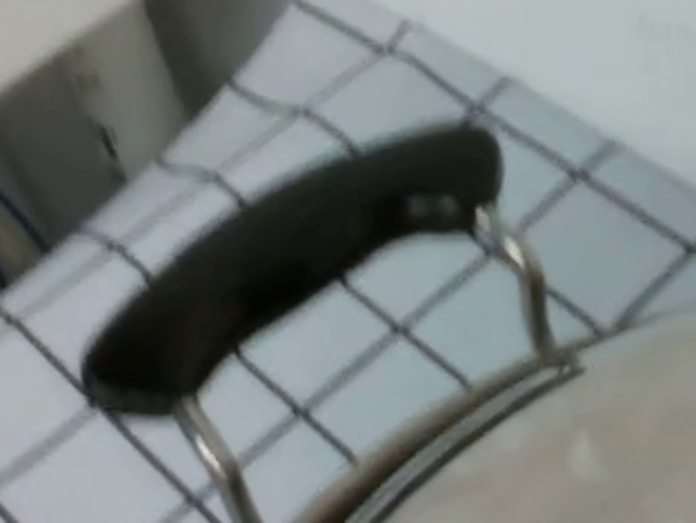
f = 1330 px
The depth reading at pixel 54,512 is 13.4 inches.
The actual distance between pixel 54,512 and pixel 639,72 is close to 7.6 inches.
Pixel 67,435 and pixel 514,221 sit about 5.3 inches from each other.
